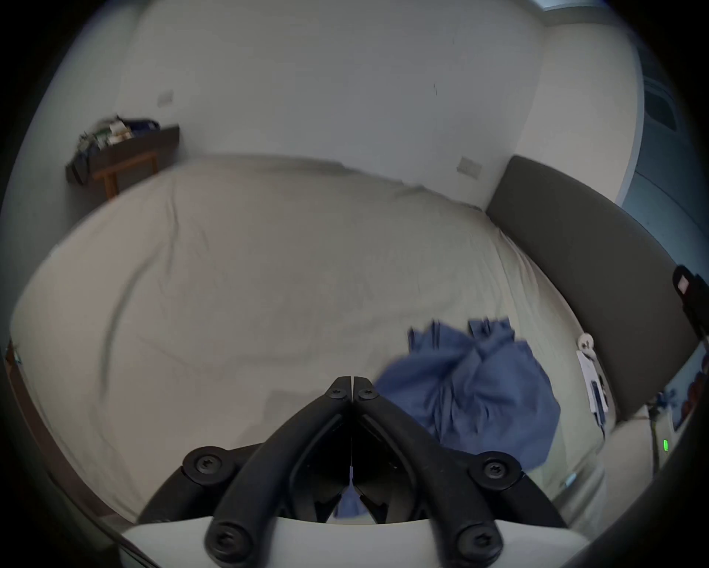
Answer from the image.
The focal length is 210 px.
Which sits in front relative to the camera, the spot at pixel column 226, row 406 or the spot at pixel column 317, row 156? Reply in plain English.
Pretty sure it's the spot at pixel column 226, row 406.

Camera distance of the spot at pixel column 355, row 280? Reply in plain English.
Close to 38.6 cm.

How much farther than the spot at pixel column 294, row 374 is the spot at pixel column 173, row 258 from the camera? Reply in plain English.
Around 7.5 cm deeper.

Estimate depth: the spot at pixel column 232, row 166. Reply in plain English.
Roughly 79.3 cm from the viewpoint.

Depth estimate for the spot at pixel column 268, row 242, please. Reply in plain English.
It's about 40.8 cm away.

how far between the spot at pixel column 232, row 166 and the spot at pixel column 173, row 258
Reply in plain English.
74.9 cm

